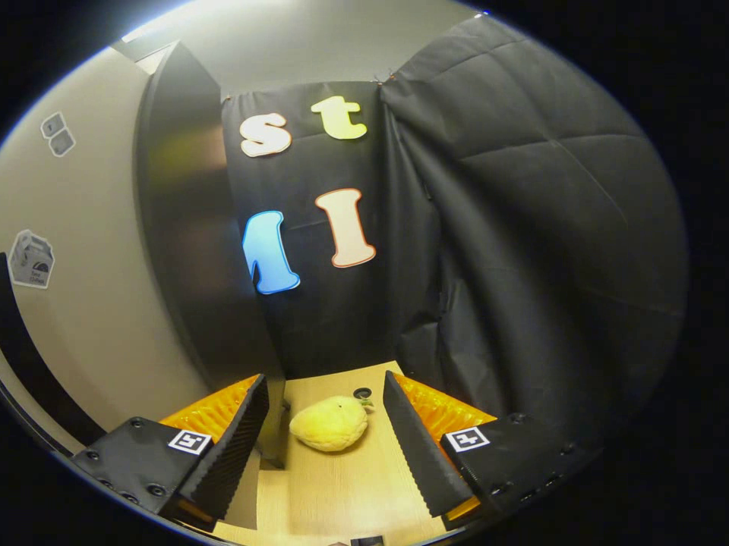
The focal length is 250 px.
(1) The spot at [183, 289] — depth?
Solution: about 231 mm
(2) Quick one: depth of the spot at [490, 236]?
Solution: about 582 mm
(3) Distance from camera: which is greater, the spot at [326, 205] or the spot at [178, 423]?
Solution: the spot at [326, 205]
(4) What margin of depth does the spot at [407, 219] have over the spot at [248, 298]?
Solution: about 397 mm
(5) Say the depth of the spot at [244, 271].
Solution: about 485 mm
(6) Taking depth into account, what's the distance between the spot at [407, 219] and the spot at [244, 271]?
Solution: about 620 mm
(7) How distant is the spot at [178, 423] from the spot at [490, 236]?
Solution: about 694 mm
